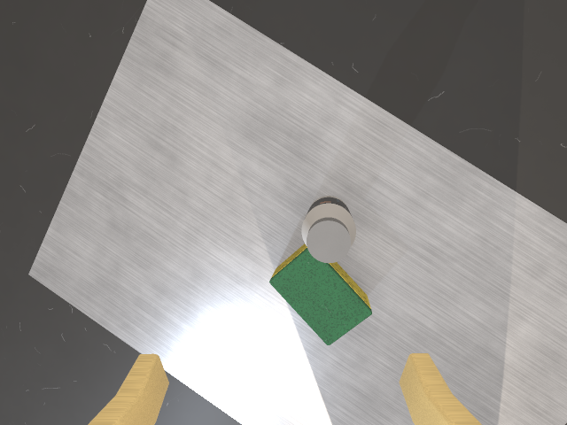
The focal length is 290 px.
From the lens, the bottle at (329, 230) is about 19.3 cm away.
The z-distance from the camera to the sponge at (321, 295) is 27.3 cm.
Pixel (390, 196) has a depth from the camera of 28.6 cm.
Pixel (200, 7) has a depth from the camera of 28.6 cm.
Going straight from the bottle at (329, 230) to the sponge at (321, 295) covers 10.4 cm.
